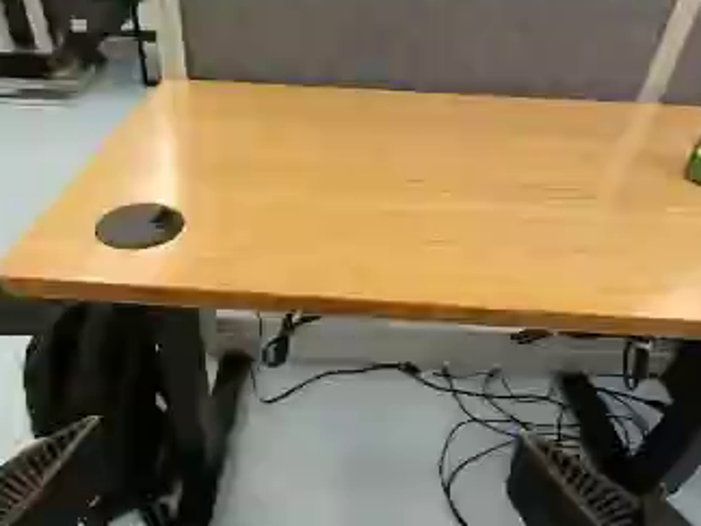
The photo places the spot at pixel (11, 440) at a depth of 1.1 meters.
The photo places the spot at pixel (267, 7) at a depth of 0.9 meters.
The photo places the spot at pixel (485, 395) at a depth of 1.3 meters.
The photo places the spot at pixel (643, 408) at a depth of 1.3 meters.
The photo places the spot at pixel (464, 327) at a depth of 1.3 meters.
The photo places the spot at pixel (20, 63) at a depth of 2.7 meters.
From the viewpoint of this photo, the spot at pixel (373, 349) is 1.3 meters away.
